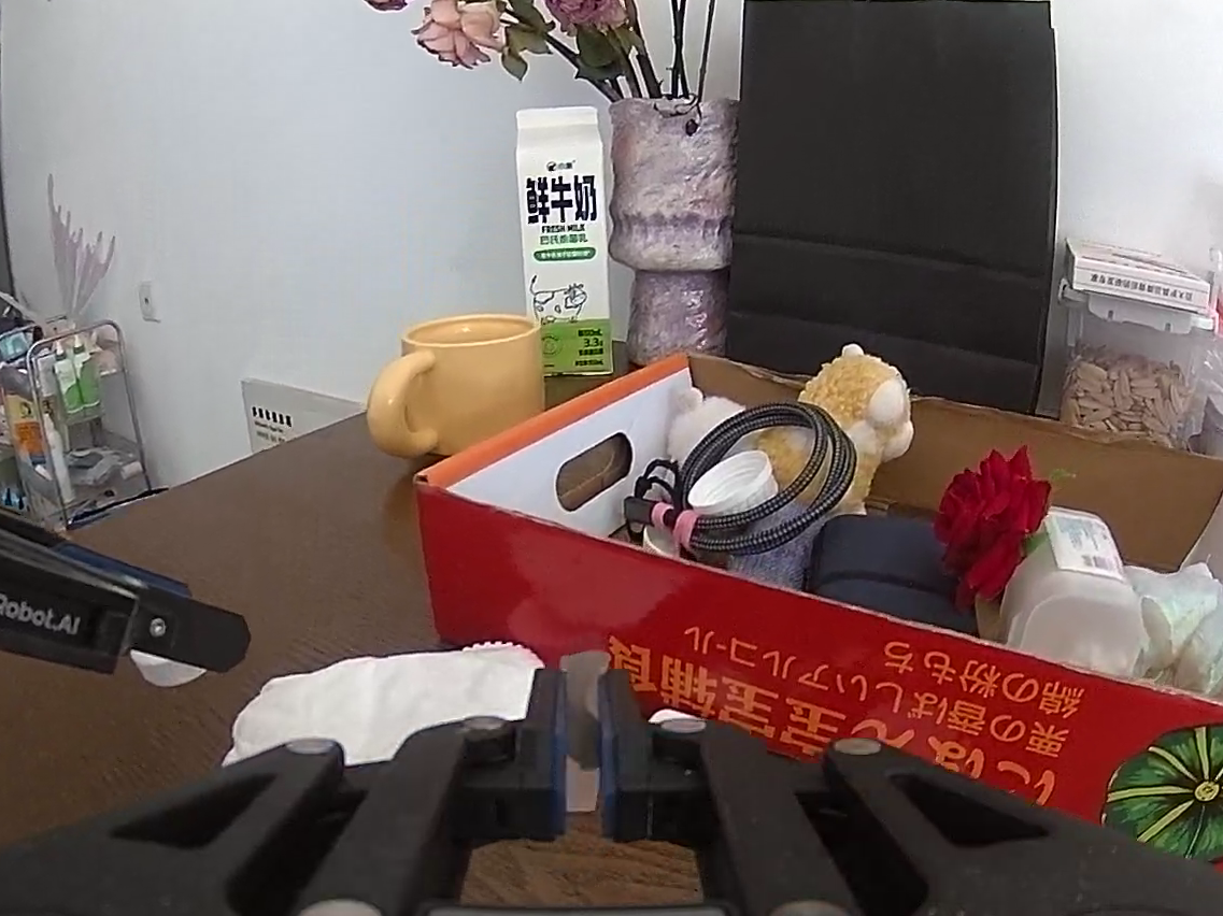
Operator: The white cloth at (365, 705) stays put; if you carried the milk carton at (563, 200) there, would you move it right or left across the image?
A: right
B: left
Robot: B
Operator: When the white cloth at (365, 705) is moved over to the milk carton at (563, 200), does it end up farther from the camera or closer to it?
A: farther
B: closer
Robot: A
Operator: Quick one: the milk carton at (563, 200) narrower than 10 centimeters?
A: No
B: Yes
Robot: B
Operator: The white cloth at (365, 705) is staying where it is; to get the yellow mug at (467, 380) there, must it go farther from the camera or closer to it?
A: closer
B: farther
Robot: A
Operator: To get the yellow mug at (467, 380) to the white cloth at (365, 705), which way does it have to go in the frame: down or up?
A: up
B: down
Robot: B
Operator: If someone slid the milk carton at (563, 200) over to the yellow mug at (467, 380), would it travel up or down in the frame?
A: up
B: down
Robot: B
